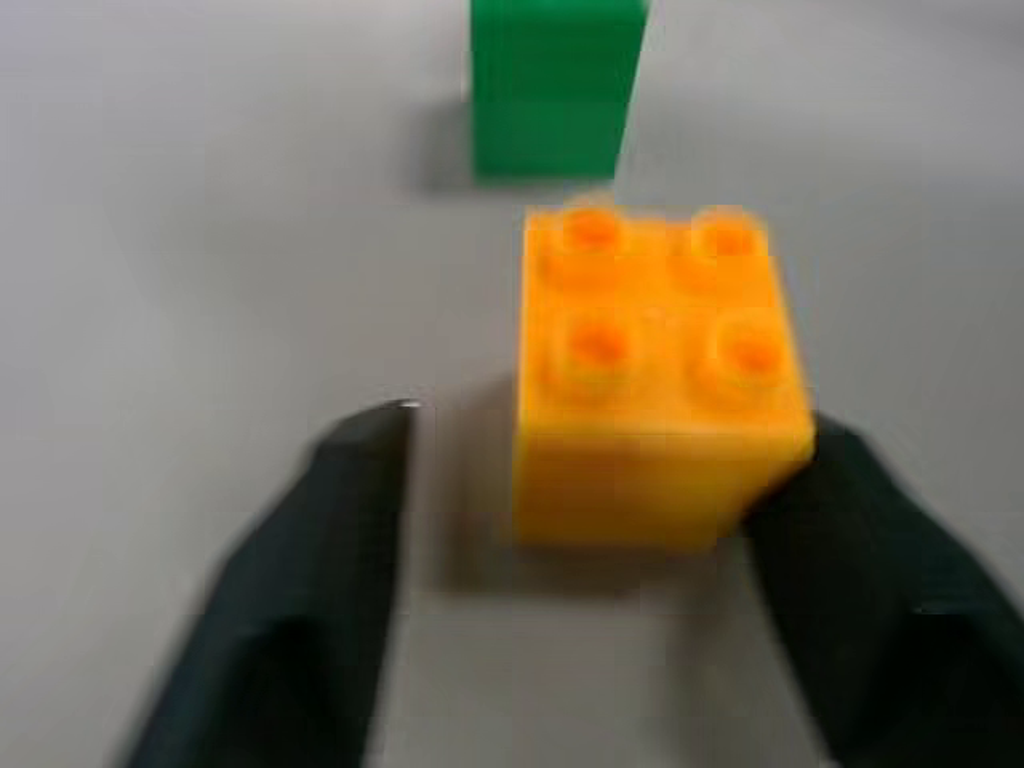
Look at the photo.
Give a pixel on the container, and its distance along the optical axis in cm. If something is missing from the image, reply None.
None

At which pixel can you see the yellow cube, and how far away, in cm? If something is missing from the image, reply None.
column 656, row 386, 7.5 centimetres

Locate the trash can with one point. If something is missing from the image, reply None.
None

